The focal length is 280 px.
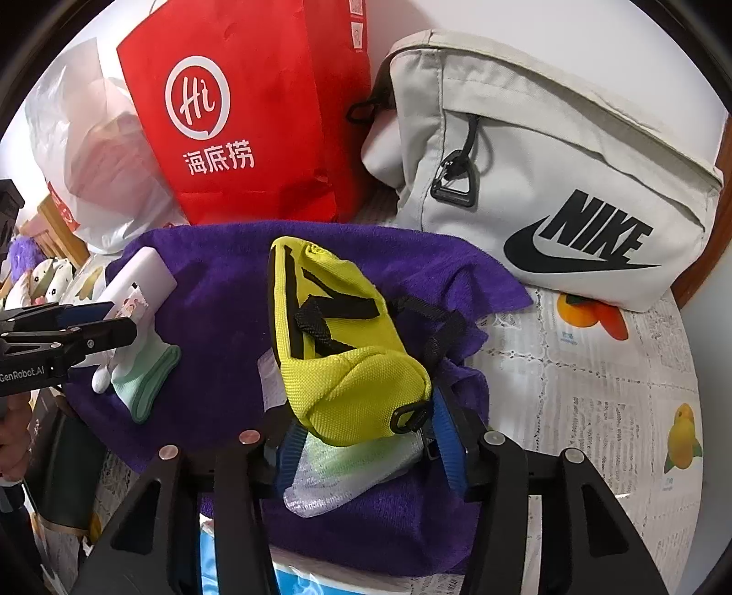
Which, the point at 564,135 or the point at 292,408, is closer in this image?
the point at 292,408

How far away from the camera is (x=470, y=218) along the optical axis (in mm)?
179

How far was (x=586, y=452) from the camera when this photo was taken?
0.430 ft

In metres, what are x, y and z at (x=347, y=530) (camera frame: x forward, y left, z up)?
(0.113, 0.013, -0.113)

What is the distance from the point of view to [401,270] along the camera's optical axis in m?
0.200

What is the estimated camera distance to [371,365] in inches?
3.74

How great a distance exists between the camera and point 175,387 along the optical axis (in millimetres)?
169

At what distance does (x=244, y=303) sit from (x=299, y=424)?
0.506 feet

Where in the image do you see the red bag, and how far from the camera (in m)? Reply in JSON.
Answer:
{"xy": [256, 115], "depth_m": 0.162}

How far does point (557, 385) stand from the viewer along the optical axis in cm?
16.2

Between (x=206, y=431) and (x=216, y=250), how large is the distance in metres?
0.165

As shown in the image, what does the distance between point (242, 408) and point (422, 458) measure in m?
0.116

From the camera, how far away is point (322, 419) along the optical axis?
90 mm

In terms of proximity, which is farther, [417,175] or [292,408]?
[417,175]

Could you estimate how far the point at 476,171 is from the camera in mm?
160

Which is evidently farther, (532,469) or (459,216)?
(459,216)

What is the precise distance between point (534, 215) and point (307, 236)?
0.551 feet

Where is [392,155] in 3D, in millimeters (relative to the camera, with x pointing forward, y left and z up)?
(197, -16, 122)

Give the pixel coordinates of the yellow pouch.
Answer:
(339,348)
